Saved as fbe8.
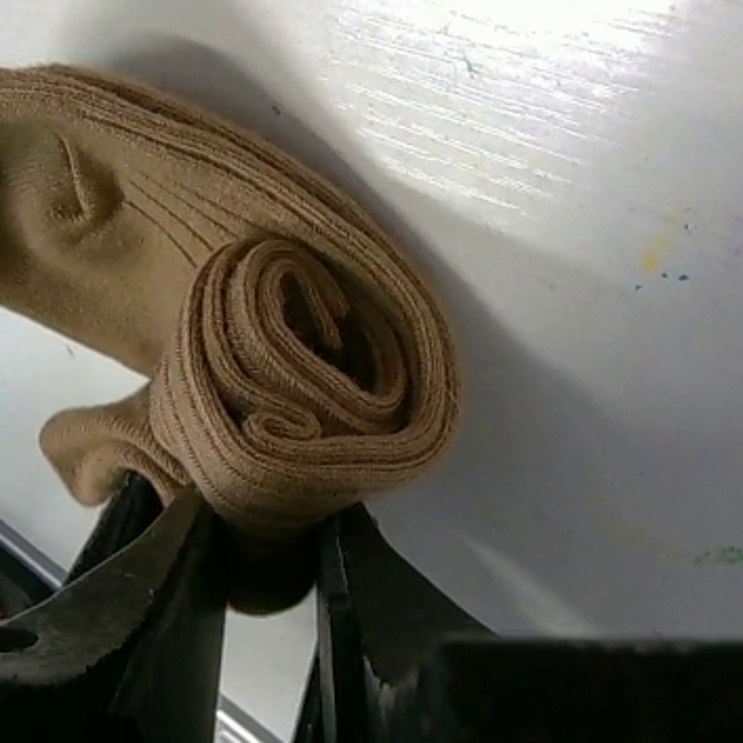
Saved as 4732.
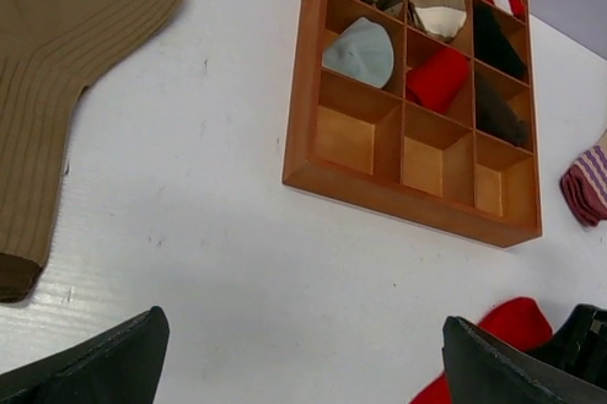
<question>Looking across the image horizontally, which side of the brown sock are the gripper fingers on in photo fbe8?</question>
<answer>right</answer>
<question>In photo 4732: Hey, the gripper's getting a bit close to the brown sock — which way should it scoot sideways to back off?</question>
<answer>right</answer>
